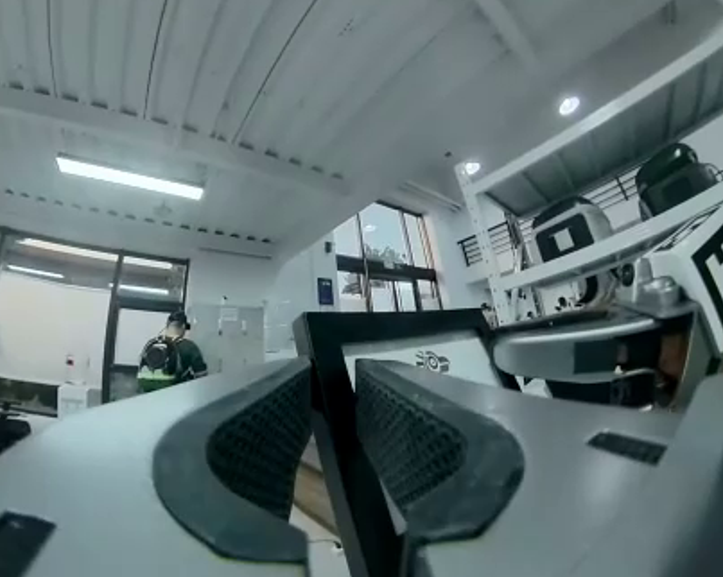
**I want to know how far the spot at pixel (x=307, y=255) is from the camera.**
180.3 inches.

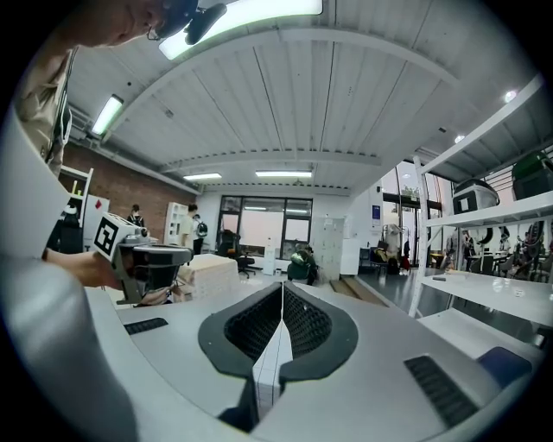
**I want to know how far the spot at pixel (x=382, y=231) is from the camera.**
146.6 inches.

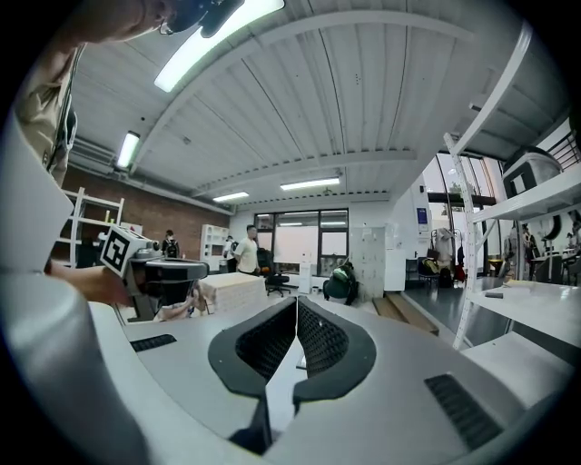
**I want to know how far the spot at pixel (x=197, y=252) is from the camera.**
163.6 inches.

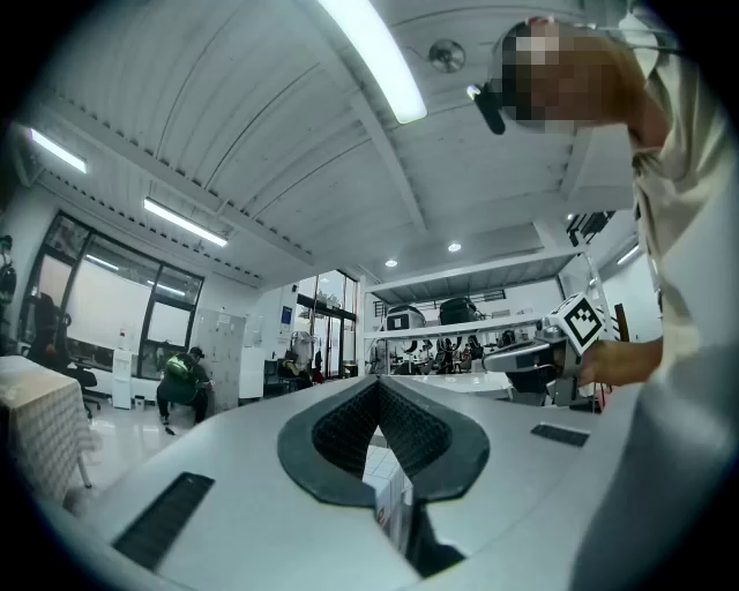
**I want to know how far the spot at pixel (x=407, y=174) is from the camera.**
62.3 inches.

